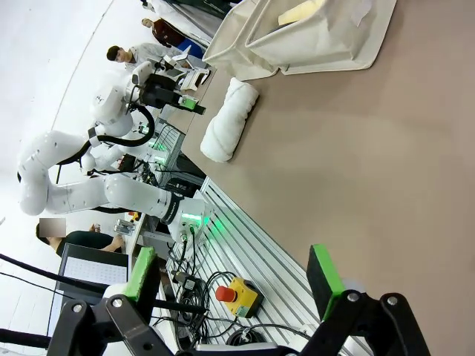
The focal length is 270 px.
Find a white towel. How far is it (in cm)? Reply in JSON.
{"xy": [228, 119], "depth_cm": 64.0}
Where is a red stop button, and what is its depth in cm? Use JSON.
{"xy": [226, 294], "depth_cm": 60.2}
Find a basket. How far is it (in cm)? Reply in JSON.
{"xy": [319, 52], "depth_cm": 40.2}
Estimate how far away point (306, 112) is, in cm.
48.1
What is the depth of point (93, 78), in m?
4.45
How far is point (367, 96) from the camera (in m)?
0.36
